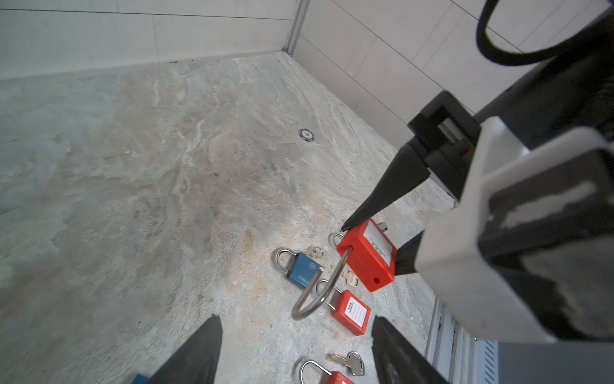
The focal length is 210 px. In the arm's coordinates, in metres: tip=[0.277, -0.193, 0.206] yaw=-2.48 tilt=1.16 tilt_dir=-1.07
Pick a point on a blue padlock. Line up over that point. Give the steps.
Blue padlock: at (305, 267)
Going straight down, the gripper lands at: (231, 364)
Gap right in the picture ≈ 0.087 m
Gap up in the picture ≈ 0.111 m
Picture right, in the arm's axes = (cos(yaw), sin(yaw)) = (cos(-2.48), sin(-2.48)) = (-0.789, -0.614)
Picture up, in the arm's axes = (-sin(yaw), cos(yaw)) = (0.614, -0.789)
Move = gap right × picture right + gap up × picture up = 0.087 × (-0.789, -0.614) + 0.111 × (0.614, -0.789) = (0.000, -0.141) m
Target = tip + move = (0.277, -0.193) + (0.000, -0.141) = (0.277, -0.334) m
Length of the move = √(0.000² + (-0.141)²) = 0.141 m
Lined up before the move (within 0.02 m)? 0.141 ≥ 0.02, so no
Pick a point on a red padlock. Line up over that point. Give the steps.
Red padlock: at (352, 314)
Going straight down, the gripper lands at: (231, 364)
Gap right in the picture ≈ 0.157 m
Gap up in the picture ≈ 0.057 m
Picture right, in the arm's axes = (cos(yaw), sin(yaw)) = (cos(-2.48), sin(-2.48)) = (-0.789, -0.614)
Picture up, in the arm's axes = (-sin(yaw), cos(yaw)) = (0.614, -0.789)
Move = gap right × picture right + gap up × picture up = 0.157 × (-0.789, -0.614) + 0.057 × (0.614, -0.789) = (-0.089, -0.141) m
Target = tip + move = (0.277, -0.193) + (-0.089, -0.141) = (0.188, -0.334) m
Length of the move = √((-0.089)² + (-0.141)²) = 0.167 m
Lined up before the move (within 0.02 m)? 0.167 ≥ 0.02, so no
